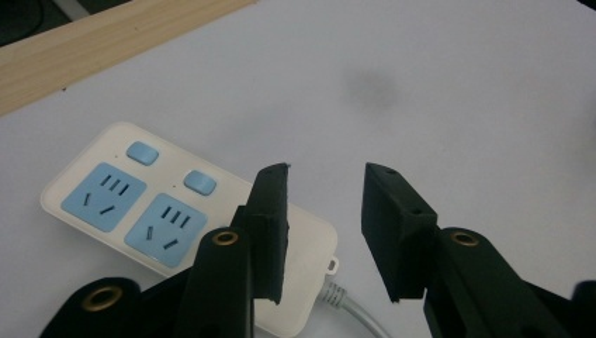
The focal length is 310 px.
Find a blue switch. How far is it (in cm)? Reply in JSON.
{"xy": [141, 152], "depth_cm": 18.9}
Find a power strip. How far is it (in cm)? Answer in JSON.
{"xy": [137, 193], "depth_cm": 17.9}
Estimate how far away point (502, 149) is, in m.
0.280
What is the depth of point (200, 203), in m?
0.183
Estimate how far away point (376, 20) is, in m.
0.338
